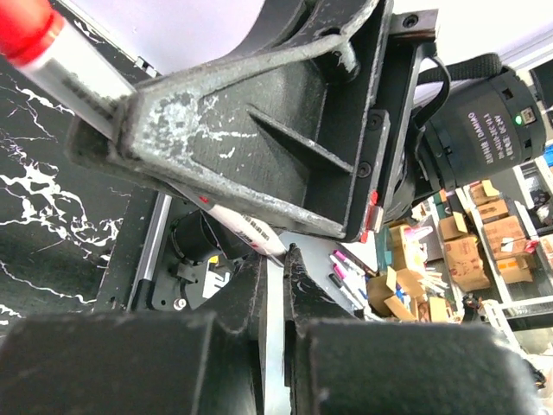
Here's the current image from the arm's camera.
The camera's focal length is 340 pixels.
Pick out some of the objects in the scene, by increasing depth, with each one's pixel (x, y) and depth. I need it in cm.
1. cardboard box: [379, 289], 244.1 cm
2. cardboard box: [439, 309], 304.1 cm
3. cardboard box: [517, 269], 311.1 cm
4. cardboard box: [506, 238], 321.7 cm
5. cardboard box: [465, 264], 335.9 cm
6. metal shelf: [458, 294], 338.4 cm
7. cardboard box: [496, 210], 340.4 cm
8. cardboard box: [483, 193], 358.4 cm
9. cardboard box: [454, 226], 359.4 cm
10. metal shelf: [463, 194], 372.4 cm

